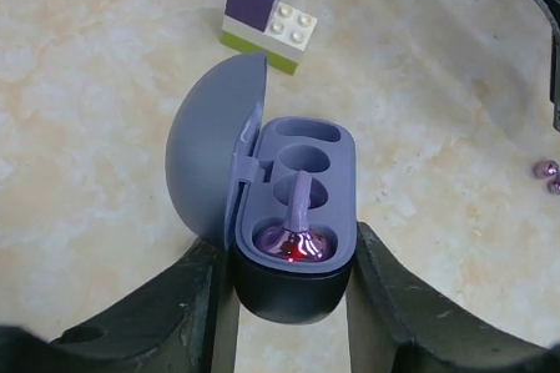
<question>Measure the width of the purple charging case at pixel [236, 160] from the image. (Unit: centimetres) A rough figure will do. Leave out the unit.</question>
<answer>6</answer>
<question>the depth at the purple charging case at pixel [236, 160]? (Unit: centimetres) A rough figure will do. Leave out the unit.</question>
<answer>13</answer>
